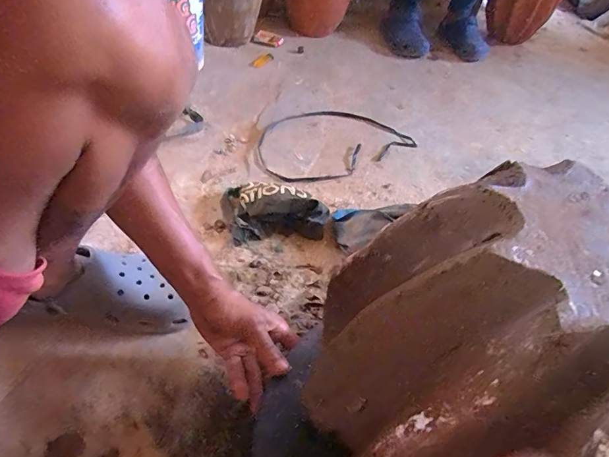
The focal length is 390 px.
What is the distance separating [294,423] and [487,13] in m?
1.79

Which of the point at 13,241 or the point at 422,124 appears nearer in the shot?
the point at 13,241

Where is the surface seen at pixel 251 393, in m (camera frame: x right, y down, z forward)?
(-0.059, 0.181, 0.437)

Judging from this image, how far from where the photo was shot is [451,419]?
0.17 metres

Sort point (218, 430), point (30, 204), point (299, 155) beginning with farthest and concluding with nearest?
point (299, 155) > point (218, 430) > point (30, 204)

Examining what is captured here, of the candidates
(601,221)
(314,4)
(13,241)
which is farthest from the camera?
(314,4)

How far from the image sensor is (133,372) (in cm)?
49.6

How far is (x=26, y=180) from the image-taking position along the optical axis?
24.1cm

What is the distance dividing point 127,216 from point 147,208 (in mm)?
28

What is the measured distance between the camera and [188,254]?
1.448 ft

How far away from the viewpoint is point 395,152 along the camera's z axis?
903 mm

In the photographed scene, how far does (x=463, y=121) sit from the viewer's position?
104.4 centimetres

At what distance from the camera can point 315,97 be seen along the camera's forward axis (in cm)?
104.0

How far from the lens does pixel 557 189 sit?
0.20 m

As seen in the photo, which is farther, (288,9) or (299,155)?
(288,9)

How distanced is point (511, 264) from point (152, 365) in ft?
1.54

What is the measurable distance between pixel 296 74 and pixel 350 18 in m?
0.68

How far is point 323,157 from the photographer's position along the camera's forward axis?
0.87 m

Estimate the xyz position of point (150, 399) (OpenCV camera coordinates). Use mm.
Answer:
(-187, 207, 476)

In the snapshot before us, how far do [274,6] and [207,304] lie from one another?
129.9 centimetres

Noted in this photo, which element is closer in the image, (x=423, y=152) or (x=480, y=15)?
(x=423, y=152)

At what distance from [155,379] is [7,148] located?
0.36 meters

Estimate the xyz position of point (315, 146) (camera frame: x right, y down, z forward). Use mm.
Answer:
(24, -187, 897)
